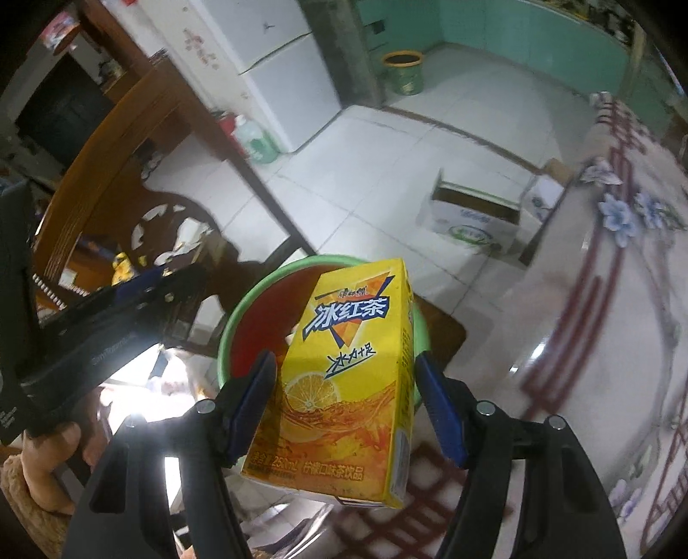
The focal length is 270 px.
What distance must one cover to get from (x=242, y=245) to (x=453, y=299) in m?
1.012

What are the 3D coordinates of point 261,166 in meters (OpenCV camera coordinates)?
(-0.508, -0.756, 1.435)

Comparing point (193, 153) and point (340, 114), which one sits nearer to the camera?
point (340, 114)

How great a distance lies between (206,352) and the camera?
0.529m

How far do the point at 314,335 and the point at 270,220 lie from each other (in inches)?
48.77

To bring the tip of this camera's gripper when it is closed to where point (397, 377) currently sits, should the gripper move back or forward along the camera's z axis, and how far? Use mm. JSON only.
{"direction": "back", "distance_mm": 33}

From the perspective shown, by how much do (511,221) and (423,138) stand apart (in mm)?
734

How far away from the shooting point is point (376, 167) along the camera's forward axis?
3.884ft

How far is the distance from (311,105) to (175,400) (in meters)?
1.516

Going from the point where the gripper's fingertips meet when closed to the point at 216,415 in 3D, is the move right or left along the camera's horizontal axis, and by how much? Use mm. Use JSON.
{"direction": "left", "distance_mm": 42}

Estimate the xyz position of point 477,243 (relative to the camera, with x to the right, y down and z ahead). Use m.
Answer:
(0.505, -0.177, 0.912)

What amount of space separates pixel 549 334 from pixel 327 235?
1.037m

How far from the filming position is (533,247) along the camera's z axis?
761mm

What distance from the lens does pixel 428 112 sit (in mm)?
1234

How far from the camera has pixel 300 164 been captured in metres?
1.339

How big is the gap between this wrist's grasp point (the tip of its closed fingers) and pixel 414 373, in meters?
0.035

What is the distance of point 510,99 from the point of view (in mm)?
1128

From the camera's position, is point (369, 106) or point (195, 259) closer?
point (195, 259)

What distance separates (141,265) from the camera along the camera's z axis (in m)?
0.348

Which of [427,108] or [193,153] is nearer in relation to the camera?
[427,108]

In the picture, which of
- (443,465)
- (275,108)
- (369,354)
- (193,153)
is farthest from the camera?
(193,153)

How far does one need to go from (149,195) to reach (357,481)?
1.442ft

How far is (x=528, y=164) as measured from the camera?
3.172 feet

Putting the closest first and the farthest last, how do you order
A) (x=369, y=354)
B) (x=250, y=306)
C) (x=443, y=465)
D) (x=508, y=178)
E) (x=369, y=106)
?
(x=369, y=354) → (x=443, y=465) → (x=250, y=306) → (x=508, y=178) → (x=369, y=106)

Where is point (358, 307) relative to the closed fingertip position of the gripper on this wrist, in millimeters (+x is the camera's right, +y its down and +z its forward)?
(6, -28, 3)

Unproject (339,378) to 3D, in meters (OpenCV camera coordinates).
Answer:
(-0.002, 0.036, 0.105)

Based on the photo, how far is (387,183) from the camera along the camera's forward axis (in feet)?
3.716
